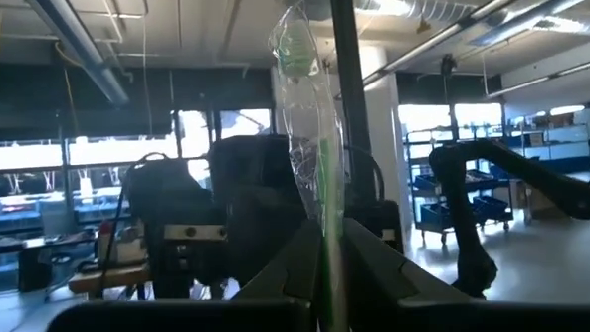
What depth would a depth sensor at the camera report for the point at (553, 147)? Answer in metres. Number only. 4.84
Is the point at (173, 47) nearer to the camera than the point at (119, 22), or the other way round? point at (119, 22)
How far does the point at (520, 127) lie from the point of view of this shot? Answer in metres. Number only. 4.98
